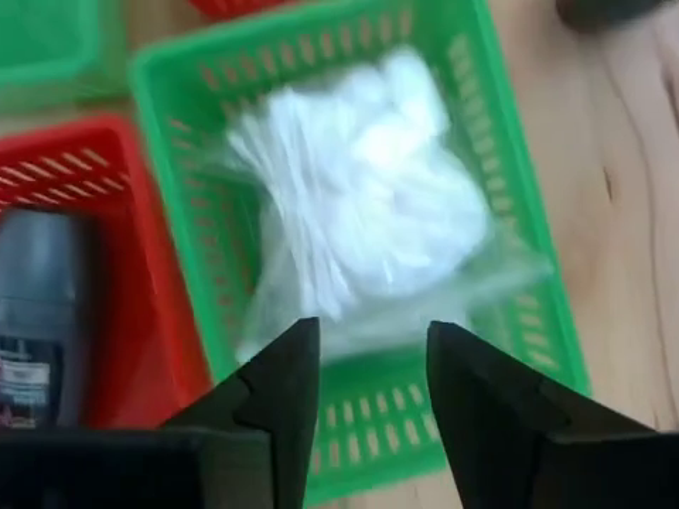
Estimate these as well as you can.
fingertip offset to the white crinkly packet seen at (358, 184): left by 0.1 in, up by 1.0 in, forward by 2.0 in
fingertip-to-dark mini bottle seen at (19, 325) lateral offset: left by 4.7 in
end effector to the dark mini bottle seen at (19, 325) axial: 1.7 in
